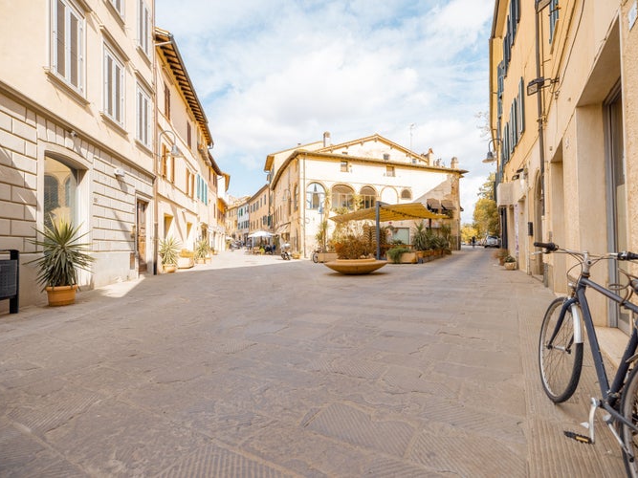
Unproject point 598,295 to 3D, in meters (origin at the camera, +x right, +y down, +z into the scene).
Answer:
(3.08, 0.63, 3.70)

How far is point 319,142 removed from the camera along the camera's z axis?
100ft

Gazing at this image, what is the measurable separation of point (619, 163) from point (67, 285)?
26.5 ft

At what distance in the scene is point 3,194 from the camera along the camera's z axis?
5.59 meters

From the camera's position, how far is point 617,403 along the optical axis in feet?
4.83

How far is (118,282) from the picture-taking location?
9.27 meters

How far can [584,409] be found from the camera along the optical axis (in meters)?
1.99

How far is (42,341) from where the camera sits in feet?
12.9

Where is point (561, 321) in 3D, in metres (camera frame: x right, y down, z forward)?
(1.58, 0.54, 2.19)

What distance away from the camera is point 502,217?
18.2 m

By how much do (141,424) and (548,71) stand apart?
8048 millimetres

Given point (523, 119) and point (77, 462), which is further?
point (523, 119)

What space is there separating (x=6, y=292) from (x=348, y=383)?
5.52 meters

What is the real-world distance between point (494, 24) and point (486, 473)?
54.9 feet

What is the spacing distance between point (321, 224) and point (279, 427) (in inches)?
803

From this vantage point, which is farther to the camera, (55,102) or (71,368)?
(55,102)

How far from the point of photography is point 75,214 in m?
7.82

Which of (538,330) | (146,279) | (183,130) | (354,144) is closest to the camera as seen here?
(538,330)

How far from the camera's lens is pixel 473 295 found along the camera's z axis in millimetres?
6098

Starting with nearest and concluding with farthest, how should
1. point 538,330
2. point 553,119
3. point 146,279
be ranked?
1. point 538,330
2. point 553,119
3. point 146,279

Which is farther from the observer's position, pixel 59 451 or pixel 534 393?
pixel 534 393

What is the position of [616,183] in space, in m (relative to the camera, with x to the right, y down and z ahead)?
(3.23, -0.61, 3.62)

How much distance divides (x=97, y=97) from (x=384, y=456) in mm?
9472
